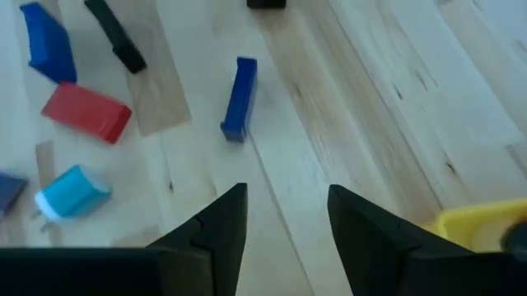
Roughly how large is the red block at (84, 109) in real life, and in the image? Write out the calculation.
Actual span ≈ 6.3 cm
Opposite edges: (52, 96), (124, 126)
Apparent span = √((124 − 52)² + (126 − 96)²) = 78 px
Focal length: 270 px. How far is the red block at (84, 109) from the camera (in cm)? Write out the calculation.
Depth = focal length × actual span ÷ apparent span = 270 × 6.3 ÷ 78 = 21.8 cm
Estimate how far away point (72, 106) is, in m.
0.22
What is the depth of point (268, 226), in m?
0.21
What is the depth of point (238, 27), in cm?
26.0
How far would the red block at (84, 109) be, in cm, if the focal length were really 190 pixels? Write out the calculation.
Depth = focal length × actual span ÷ apparent span = 190 × 6.3 ÷ 78 = 15.3 cm
